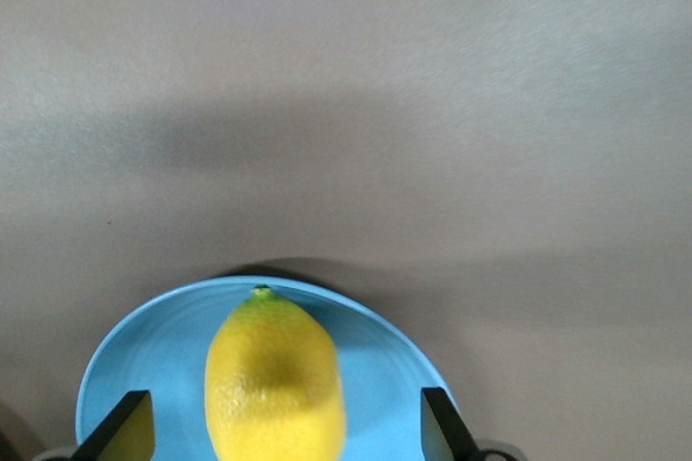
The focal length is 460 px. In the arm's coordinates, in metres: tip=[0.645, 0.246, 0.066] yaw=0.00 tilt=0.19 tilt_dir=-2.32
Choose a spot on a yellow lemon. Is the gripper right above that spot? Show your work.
Yellow lemon: at (274, 392)
Spot straight below the gripper: (298, 359)
Error right in the image ≈ -0.009 m
Error up in the image ≈ -0.008 m
Image right, in the arm's axes = (cos(yaw), sin(yaw)) = (cos(0.00), sin(0.00)) = (1.000, 0.000)
Image up, in the arm's axes = (-sin(yaw), cos(yaw)) = (0.000, 1.000)
Move = error right × image right + error up × image up = -0.009 × (1.000, 0.000) + (-0.008) × (0.000, 1.000) = (-0.009, -0.008) m
New position = tip + move = (0.645, 0.246) + (-0.009, -0.008) = (0.636, 0.238) m
Length of the move = √((-0.009)² + (-0.008)²) = 0.012 m
Lined up (within 0.02 m)? 0.012 < 0.02, so yes
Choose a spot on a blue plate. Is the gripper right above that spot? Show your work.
Blue plate: at (144, 355)
Spot straight below the gripper: (298, 359)
Error right in the image ≈ -0.088 m
Error up in the image ≈ -0.024 m
Image right, in the arm's axes = (cos(yaw), sin(yaw)) = (cos(0.00), sin(0.00)) = (1.000, 0.000)
Image up, in the arm's axes = (-sin(yaw), cos(yaw)) = (0.000, 1.000)
Move = error right × image right + error up × image up = -0.088 × (1.000, 0.000) + (-0.024) × (0.000, 1.000) = (-0.088, -0.024) m
New position = tip + move = (0.645, 0.246) + (-0.088, -0.024) = (0.557, 0.222) m
Length of the move = √((-0.088)² + (-0.024)²) = 0.091 m
Lined up (within 0.02 m)? 0.091 ≥ 0.02, so no
